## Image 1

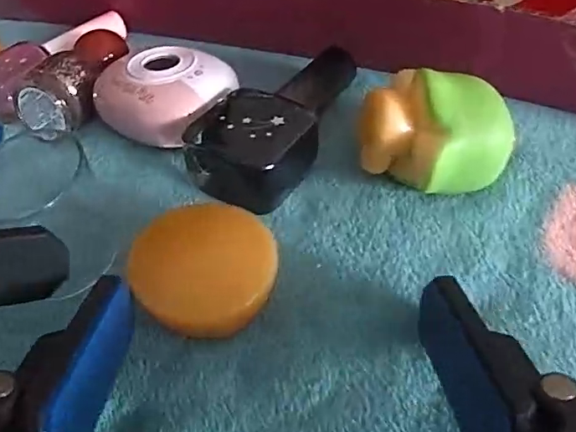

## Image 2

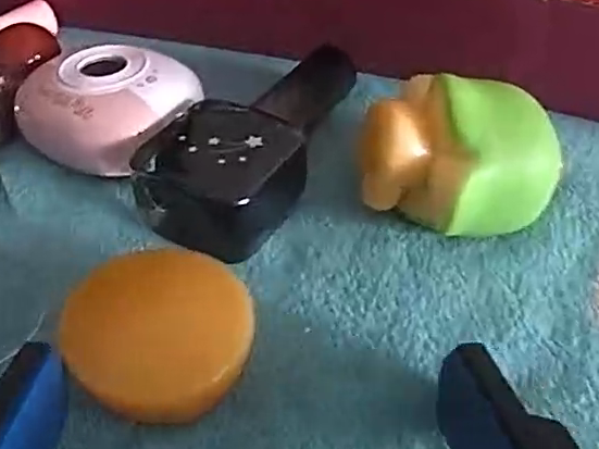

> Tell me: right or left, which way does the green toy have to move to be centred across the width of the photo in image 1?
Left.
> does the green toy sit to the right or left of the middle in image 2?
Right.
